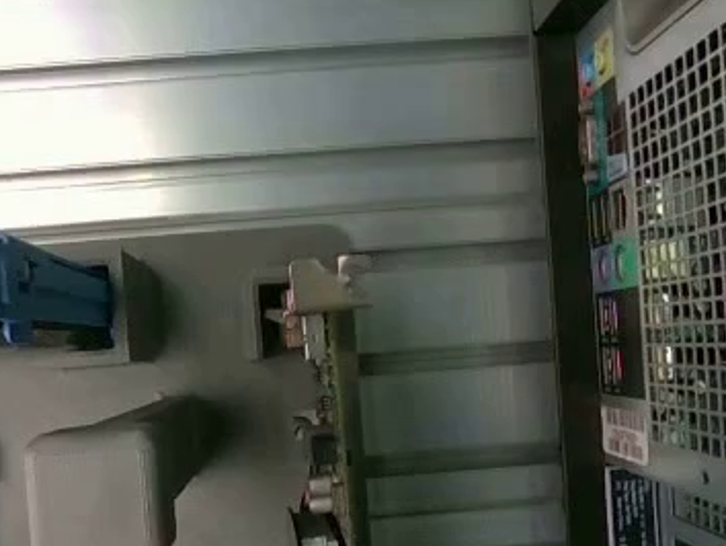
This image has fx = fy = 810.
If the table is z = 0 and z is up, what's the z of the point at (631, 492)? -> 0.015m
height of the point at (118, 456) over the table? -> 0.146m
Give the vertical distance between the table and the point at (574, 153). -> 0.018m
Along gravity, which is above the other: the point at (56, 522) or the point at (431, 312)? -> the point at (56, 522)
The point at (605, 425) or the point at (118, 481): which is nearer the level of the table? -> the point at (605, 425)
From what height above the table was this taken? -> 0.311m
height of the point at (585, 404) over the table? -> 0.016m
